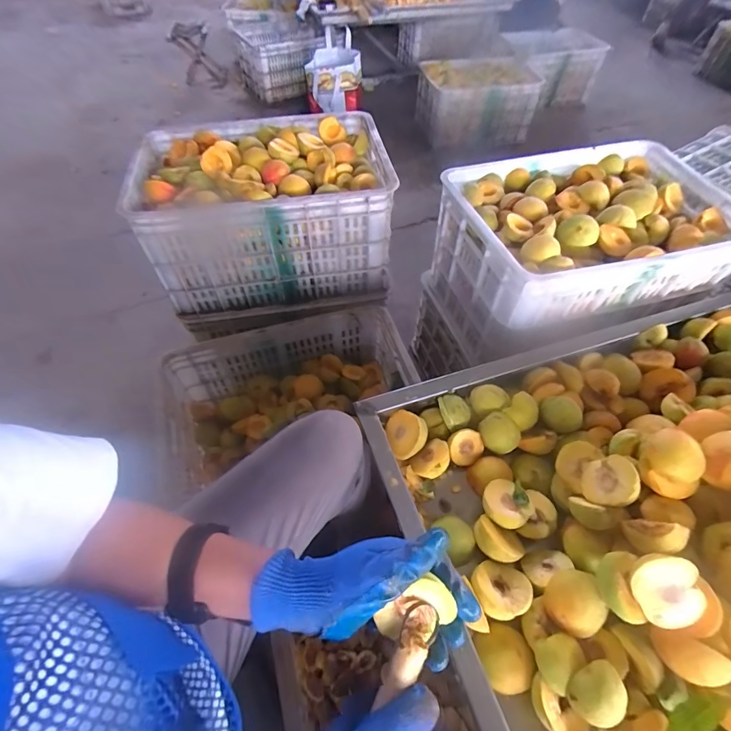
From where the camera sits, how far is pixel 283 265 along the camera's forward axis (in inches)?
34.34

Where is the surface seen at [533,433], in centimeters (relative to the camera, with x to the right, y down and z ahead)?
(25.1, 10.2, 60.0)

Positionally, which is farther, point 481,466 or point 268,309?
point 268,309

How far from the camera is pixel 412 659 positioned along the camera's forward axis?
11.63 inches

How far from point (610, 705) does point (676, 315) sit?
61.3 cm

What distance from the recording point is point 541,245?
0.671 meters

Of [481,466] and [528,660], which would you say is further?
[481,466]

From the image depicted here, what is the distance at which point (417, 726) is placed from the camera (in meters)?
0.277

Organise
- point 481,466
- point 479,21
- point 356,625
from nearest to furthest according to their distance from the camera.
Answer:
point 356,625 → point 481,466 → point 479,21

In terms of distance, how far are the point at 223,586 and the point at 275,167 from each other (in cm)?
75.0

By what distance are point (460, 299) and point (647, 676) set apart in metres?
0.649

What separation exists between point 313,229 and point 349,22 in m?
1.593

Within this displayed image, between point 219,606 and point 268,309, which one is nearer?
point 219,606

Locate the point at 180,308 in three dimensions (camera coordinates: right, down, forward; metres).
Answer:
(-0.419, -0.129, 0.911)

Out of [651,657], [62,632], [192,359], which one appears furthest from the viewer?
[192,359]

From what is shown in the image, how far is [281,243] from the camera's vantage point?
32.38 inches

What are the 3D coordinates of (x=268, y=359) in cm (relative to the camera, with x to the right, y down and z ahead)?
(-23.2, -1.3, 96.3)

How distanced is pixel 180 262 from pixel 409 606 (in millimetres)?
748

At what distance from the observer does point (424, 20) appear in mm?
1963

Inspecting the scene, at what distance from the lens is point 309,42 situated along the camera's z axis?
6.642ft

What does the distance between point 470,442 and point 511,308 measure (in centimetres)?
25.5

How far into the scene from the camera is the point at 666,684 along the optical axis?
16.38 inches

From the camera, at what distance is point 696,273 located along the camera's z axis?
734mm
